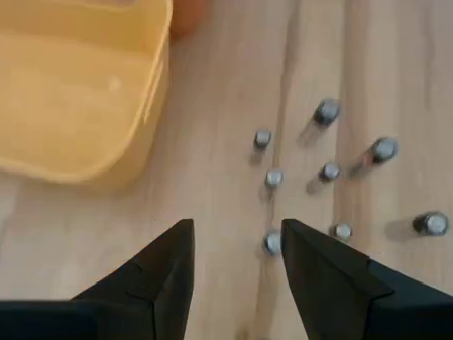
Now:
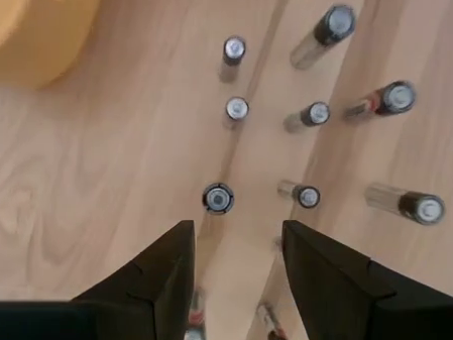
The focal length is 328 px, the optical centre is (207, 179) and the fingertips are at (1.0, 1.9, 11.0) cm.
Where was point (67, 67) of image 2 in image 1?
[137, 173]
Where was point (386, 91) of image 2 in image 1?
[374, 147]
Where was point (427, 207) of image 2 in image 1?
[433, 219]
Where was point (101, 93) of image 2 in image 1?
[162, 191]
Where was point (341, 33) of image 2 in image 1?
[332, 115]
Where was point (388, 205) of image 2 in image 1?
[406, 231]
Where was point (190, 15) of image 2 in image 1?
[219, 127]
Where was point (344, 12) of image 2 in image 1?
[330, 102]
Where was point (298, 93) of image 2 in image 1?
[310, 165]
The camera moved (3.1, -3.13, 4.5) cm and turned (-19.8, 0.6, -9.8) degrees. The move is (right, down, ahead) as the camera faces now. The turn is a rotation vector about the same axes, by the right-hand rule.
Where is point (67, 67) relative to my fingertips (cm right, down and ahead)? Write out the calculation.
Same point in image 1: (137, 173)
Lens distortion: small
With the camera's turn undone = (137, 173) rotated by (19.8, -0.6, 9.8) degrees = (140, 41)
Disparity in x = 140 − 67 = 73 px
Pixels from centre = 140 − 207 = -67 px
Depth = (focal length × move right − pixels from centre × move ahead) ÷ disparity = (328 × 3.1 − (-67) × 4.5) ÷ 73 = (1016.8 − (-301.5)) ÷ 73 = 1318.3 ÷ 73 = 18.1 cm
Right of the camera = (x − centre x) × depth ÷ focal length = (67 − 207) × 18.1 ÷ 328 = -7.7 cm
Down from the camera = (y − centre y) × depth ÷ focal length = (67 − 179) × 18.1 ÷ 328 = -6.2 cm
Offset = (right, down, depth) − fingertips = (-7.7, -6.2, 18.1) − (1.0, 1.9, 11.0) = (-8.7, -8.1, 7.1) cm
Between the fingers? no
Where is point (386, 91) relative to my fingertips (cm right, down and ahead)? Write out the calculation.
Same point in image 1: (374, 147)
Lens distortion: small
With the camera's turn undone = (374, 147) rotated by (19.8, -0.6, 9.8) degrees = (397, 57)
Disparity in y = 57 − 91 = -34 px
Pixels from centre = 57 − 179 = -122 px
Depth = (focal length × move down − pixels from centre × move ahead) ÷ disparity = (328 × (-3.13) − (-122) × 4.5) ÷ (-34) = (-1026.64 − (-549)) ÷ (-34) = -477.64 ÷ (-34) = 14.0 cm
Right of the camera = (x − centre x) × depth ÷ focal length = (386 − 207) × 14.0 ÷ 328 = 7.6 cm
Down from the camera = (y − centre y) × depth ÷ focal length = (91 − 179) × 14.0 ÷ 328 = -3.8 cm
Offset = (right, down, depth) − fingertips = (7.6, -3.8, 14.0) − (1.0, 1.9, 11.0) = (6.6, -5.7, 3.0) cm
Between the fingers? no
